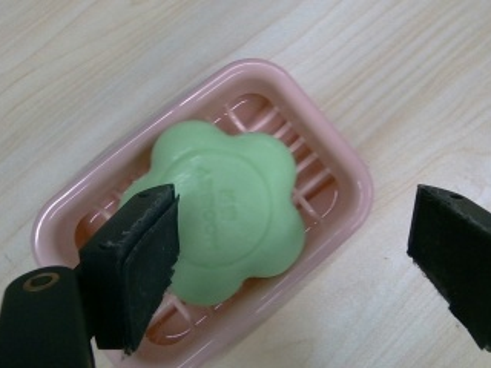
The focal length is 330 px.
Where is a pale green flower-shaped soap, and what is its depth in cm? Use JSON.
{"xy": [230, 172], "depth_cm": 11.0}
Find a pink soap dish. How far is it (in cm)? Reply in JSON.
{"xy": [250, 98], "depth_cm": 14.4}
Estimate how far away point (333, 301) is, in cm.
15.9
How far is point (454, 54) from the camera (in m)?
0.176
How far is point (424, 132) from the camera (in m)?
0.170
